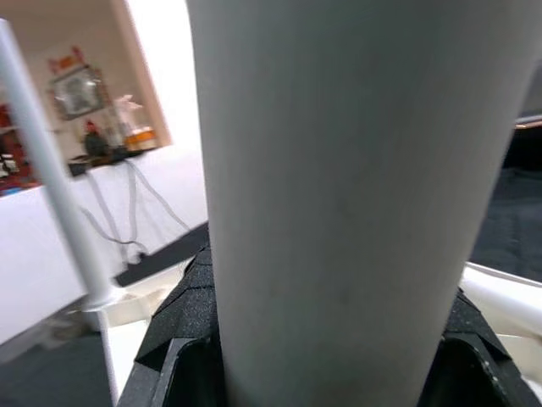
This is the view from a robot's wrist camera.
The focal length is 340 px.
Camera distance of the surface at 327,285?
5.2 cm
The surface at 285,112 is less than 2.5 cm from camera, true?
No
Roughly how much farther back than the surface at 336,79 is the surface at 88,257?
45.4 cm
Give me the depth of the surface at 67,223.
48.1 cm
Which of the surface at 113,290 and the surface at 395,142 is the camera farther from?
The surface at 113,290
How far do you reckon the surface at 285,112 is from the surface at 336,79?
0.7 cm
